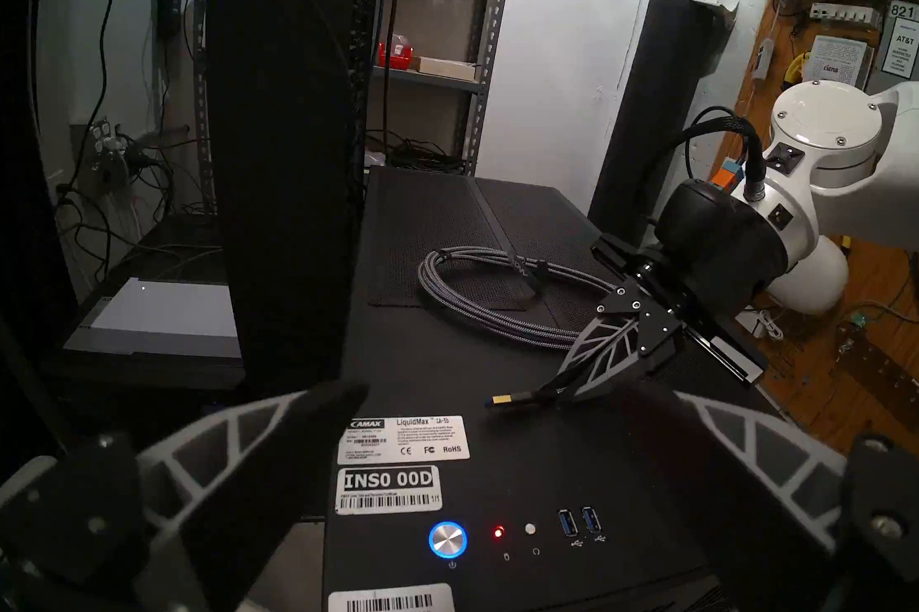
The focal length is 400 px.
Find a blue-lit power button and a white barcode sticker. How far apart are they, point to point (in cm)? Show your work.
Blue-lit power button: pixel (446, 535), depth ~ 17.9 cm
White barcode sticker: pixel (398, 489), depth ~ 19.4 cm
Offset across the image ~ 2.9 cm
Depth offset = 19.4 - 17.9 = 1.5 cm
Total distance = sqrt(offset across the image**2 + depth offset**2) = sqrt(2.9**2 + 1.5**2) = 3.3 cm
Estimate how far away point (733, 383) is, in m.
0.322
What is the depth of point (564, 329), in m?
0.346
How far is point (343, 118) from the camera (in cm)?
38.9
